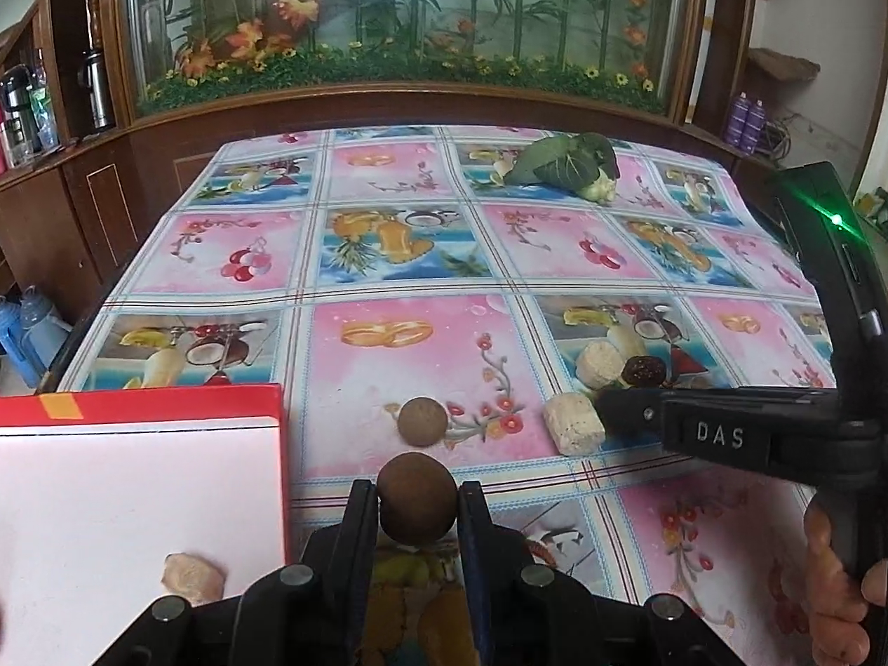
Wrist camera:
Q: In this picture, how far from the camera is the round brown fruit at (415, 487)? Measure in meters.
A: 0.112 meters
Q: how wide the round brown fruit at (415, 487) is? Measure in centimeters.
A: 2.0 centimeters
